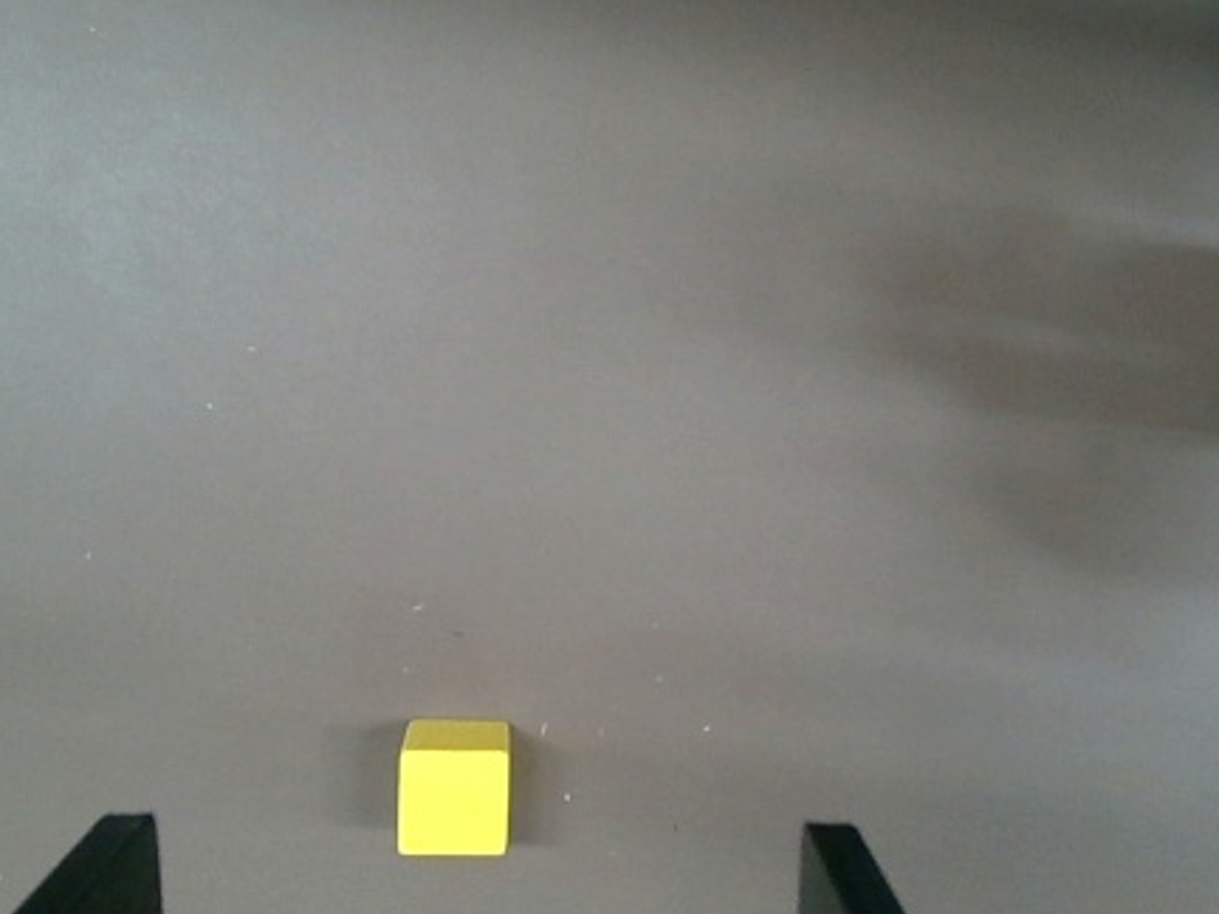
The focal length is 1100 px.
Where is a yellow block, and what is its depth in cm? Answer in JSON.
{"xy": [452, 760], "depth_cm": 49.1}
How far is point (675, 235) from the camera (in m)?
0.532
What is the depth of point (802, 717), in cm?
54.3
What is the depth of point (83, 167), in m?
0.527
